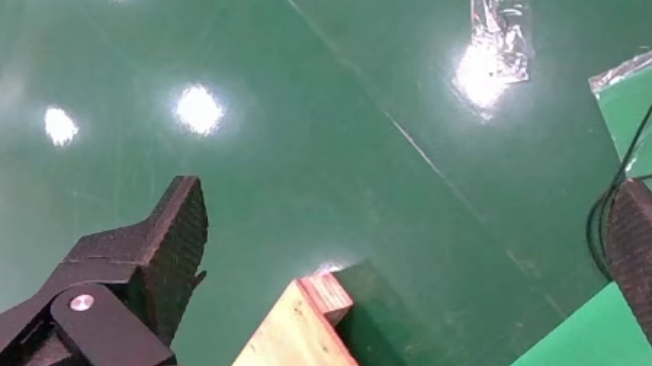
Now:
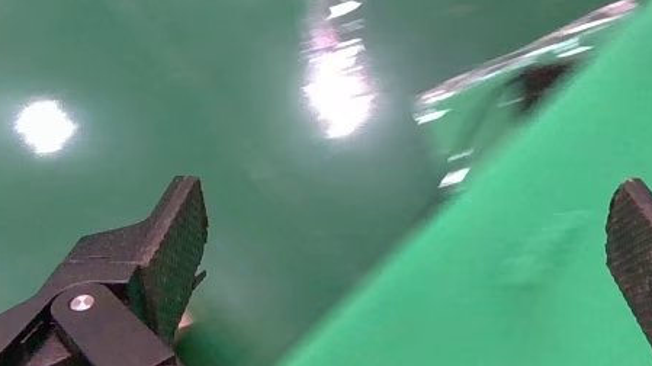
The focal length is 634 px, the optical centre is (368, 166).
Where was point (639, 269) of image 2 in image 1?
on the gripper
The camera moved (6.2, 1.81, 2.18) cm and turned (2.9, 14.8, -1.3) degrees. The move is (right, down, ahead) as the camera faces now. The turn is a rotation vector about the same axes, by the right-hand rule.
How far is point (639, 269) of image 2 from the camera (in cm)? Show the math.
In image 1: it moves with the camera, so can't triangulate
Depth ≈ 13.7 cm
